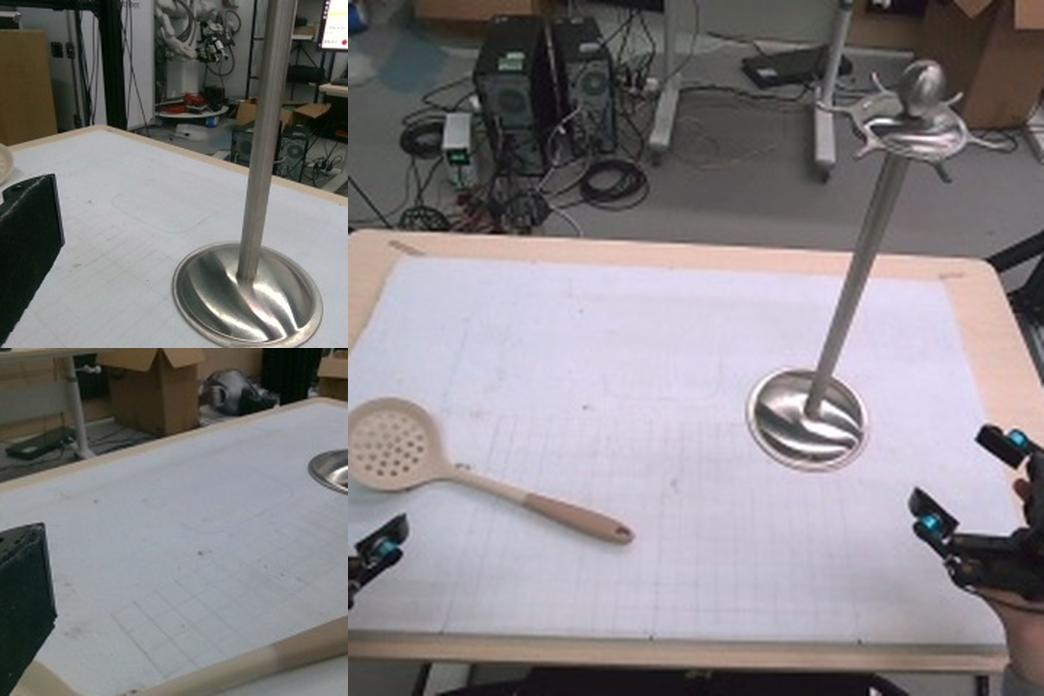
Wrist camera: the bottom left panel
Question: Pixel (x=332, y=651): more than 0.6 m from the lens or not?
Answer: no

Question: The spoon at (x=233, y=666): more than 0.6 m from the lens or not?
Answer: no

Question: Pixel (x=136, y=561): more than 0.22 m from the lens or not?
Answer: yes

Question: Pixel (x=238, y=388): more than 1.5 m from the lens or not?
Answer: yes

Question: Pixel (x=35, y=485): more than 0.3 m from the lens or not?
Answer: yes

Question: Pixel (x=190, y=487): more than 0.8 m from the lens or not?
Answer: no

